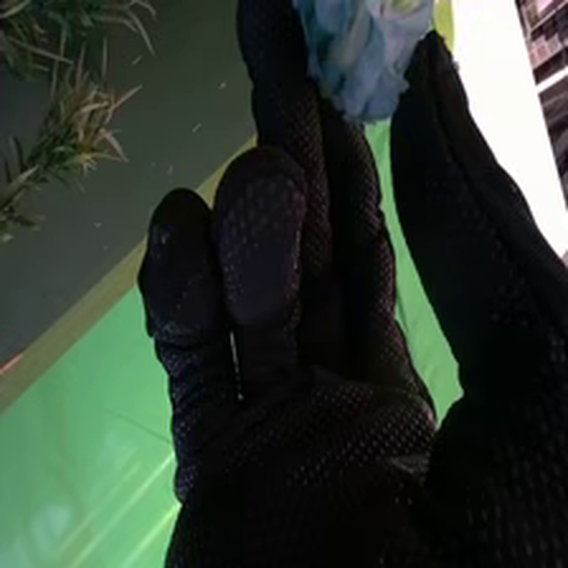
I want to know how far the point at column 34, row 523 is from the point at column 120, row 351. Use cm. Roughly 30.1 cm.
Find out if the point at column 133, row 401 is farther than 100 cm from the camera no
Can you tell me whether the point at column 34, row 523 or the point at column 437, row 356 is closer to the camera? The point at column 34, row 523 is nearer.
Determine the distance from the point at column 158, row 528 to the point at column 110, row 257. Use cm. Around 68.9 cm, point to point.
